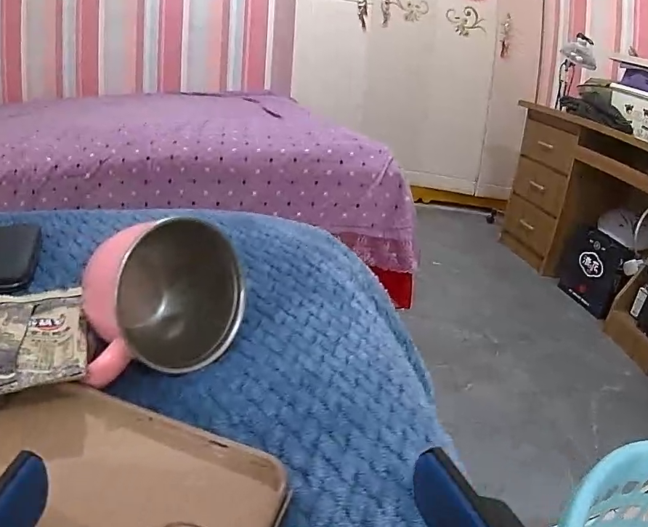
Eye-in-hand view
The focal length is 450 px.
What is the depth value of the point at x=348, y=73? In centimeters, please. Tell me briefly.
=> The distance from the camera to the point at x=348, y=73 is 221.5 cm.
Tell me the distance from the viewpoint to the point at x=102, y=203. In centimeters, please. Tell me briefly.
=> The distance from the camera to the point at x=102, y=203 is 84.4 cm.
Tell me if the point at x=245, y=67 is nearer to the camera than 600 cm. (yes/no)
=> Yes
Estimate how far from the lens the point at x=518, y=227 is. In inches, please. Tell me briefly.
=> The range from the camera to the point at x=518, y=227 is 82.8 in.
